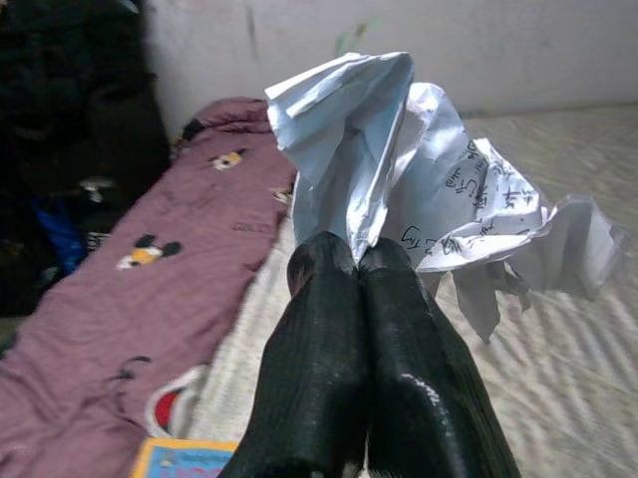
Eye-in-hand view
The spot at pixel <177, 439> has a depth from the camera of 19in.
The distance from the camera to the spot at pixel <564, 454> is 17in.
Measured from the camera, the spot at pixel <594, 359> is 20in away.
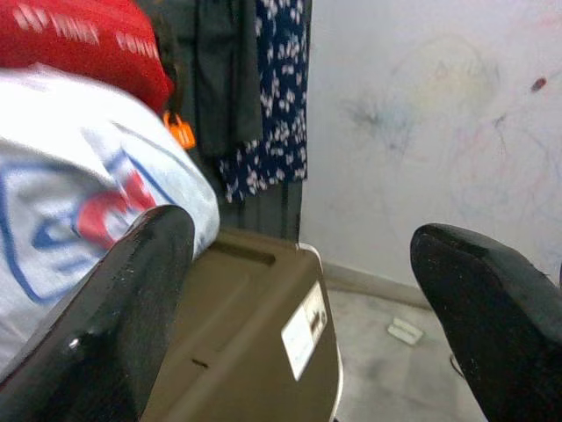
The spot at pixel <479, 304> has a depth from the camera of 3in.
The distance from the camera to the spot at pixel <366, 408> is 37in.
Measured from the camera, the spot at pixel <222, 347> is 11in away.
